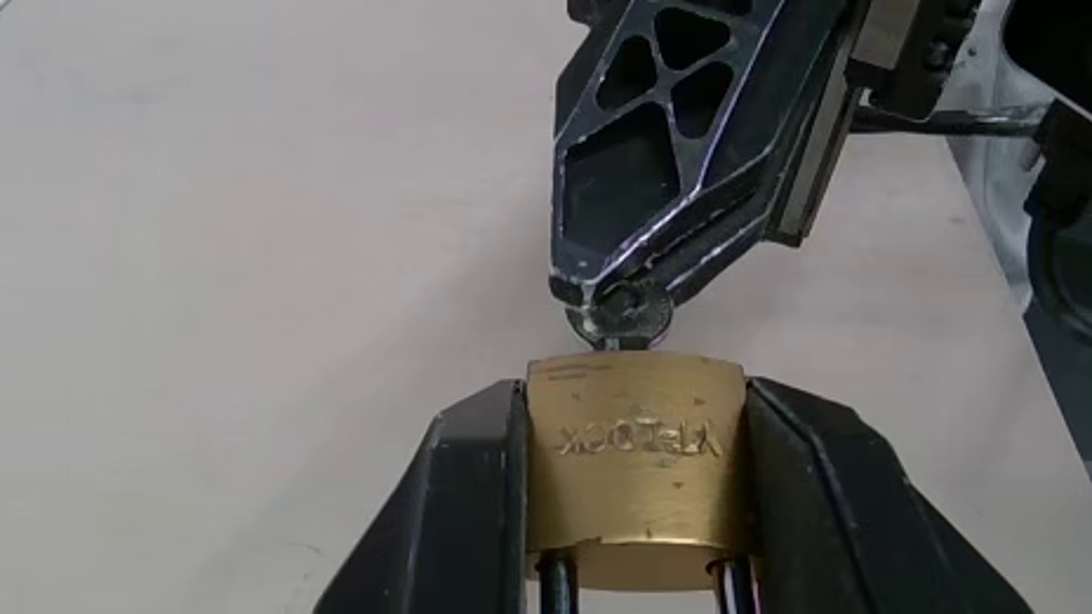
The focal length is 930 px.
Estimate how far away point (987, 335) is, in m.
0.298
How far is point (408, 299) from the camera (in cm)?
28.8
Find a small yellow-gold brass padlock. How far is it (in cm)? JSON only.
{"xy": [638, 445], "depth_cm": 9.4}
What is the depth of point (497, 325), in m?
0.284
